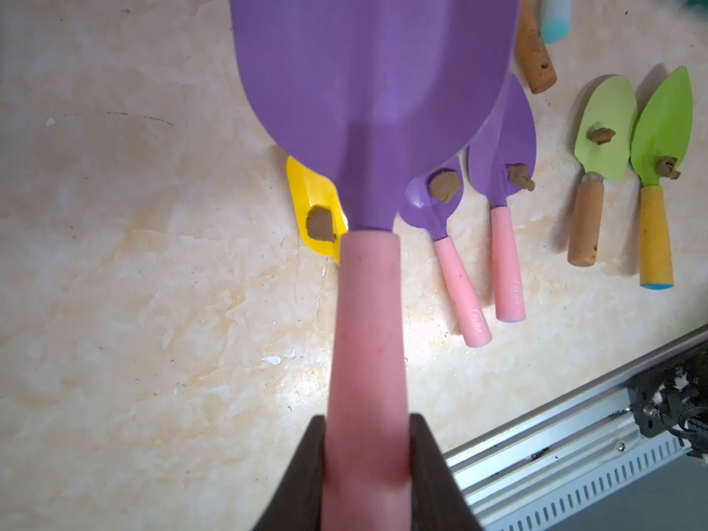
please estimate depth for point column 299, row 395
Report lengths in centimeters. 28.9 cm
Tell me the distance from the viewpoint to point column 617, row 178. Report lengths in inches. 12.1 in
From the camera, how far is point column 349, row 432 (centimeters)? 7.4 cm
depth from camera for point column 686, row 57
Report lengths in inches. 12.2 in
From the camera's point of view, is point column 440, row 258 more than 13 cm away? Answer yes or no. Yes
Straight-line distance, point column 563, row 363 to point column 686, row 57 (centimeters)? 34.2 cm
